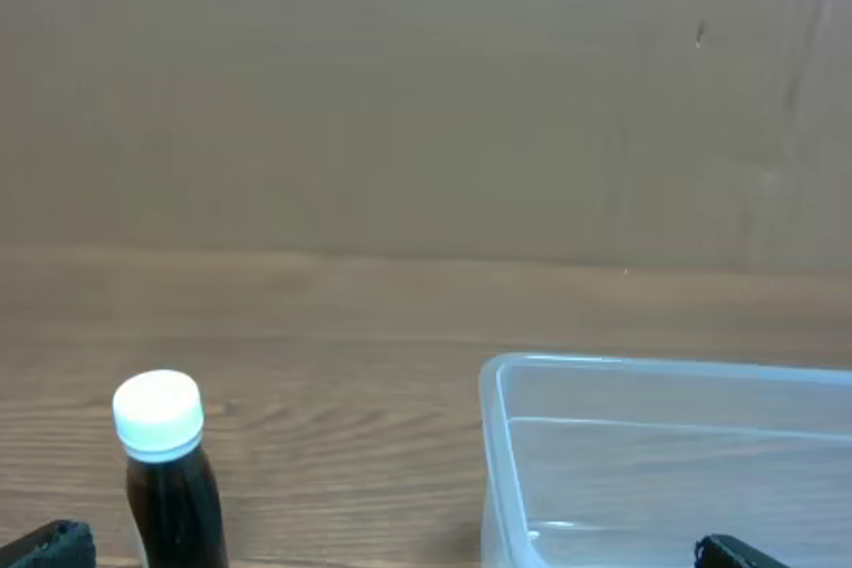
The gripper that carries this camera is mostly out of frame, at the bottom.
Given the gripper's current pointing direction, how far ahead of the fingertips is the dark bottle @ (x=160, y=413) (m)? 0.110 m
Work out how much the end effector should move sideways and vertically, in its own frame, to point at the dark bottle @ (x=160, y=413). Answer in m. 0.079 m to the left; 0.046 m down
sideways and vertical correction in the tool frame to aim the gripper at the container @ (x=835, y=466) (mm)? 204 mm to the right; 106 mm down
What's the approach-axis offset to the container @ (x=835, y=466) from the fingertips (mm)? 158 mm
